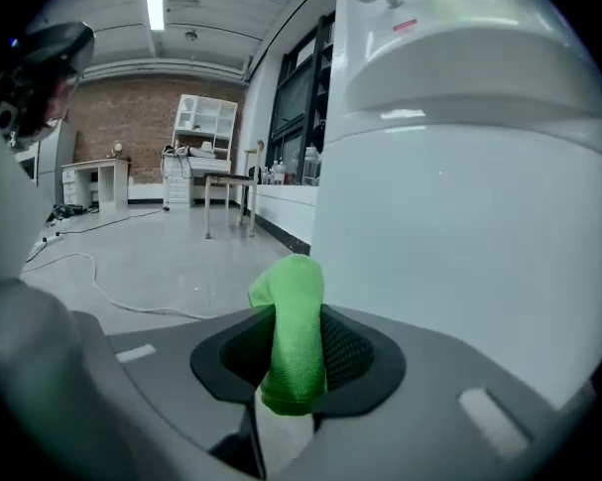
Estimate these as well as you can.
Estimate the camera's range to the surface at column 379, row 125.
95 millimeters
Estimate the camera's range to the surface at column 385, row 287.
112 millimeters
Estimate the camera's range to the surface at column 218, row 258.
671 millimeters
